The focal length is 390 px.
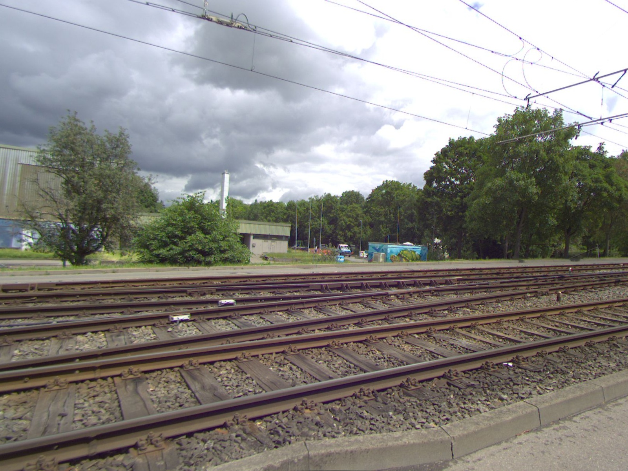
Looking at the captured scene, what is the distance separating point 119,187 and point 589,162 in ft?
108

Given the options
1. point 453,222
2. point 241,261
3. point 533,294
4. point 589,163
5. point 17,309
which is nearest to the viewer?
point 17,309

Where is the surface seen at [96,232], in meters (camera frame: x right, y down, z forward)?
(-11.52, -0.12, 21.40)

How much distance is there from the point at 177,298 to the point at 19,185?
140ft

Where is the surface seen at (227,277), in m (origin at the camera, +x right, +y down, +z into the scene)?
(-2.45, 1.15, 11.16)

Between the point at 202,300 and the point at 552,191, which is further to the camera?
the point at 552,191

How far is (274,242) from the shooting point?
185 ft

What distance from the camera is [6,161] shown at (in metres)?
41.1

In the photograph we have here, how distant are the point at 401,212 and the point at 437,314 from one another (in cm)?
6865

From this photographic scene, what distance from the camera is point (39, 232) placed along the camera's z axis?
20.5 meters

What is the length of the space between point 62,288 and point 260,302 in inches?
163

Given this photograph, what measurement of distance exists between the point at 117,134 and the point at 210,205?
288 inches

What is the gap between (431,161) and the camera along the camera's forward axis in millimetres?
41898

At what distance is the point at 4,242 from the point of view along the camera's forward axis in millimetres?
39109

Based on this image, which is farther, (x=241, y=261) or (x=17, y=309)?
(x=241, y=261)

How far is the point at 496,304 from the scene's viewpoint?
8213mm

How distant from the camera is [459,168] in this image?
137 ft

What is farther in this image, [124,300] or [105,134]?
[105,134]

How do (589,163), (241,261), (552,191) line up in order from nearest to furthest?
1. (241,261)
2. (552,191)
3. (589,163)

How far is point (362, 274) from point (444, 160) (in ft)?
105

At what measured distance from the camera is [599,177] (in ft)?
89.8

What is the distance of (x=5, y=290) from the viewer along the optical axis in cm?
880

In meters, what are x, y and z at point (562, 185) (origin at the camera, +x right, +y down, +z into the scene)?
(16.14, -3.11, 24.12)
